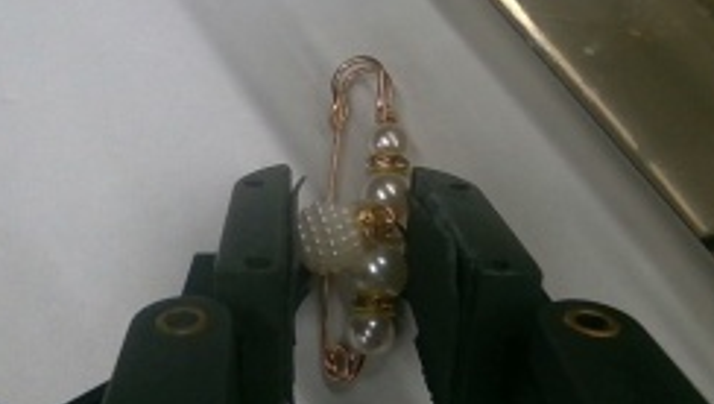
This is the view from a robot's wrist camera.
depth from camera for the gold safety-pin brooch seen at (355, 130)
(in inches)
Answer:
The gold safety-pin brooch seen at (355, 130) sits about 4.6 in away.
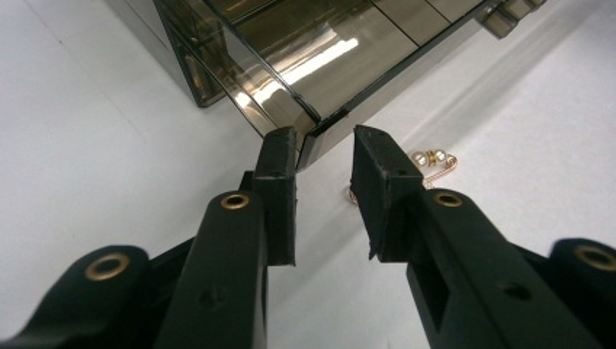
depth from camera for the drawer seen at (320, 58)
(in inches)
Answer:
The drawer seen at (320, 58) sits about 6.6 in away.
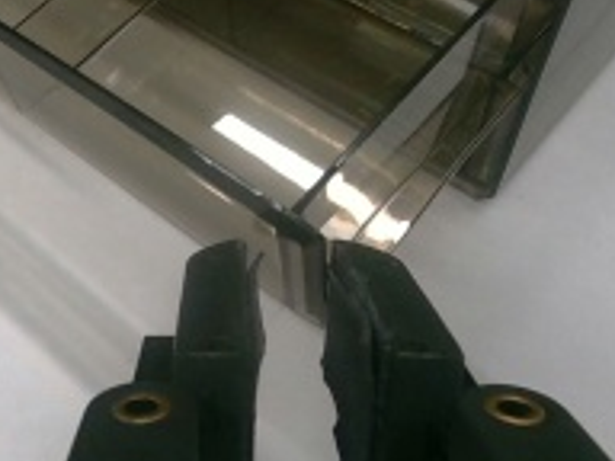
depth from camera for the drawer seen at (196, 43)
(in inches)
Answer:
The drawer seen at (196, 43) sits about 7.8 in away.
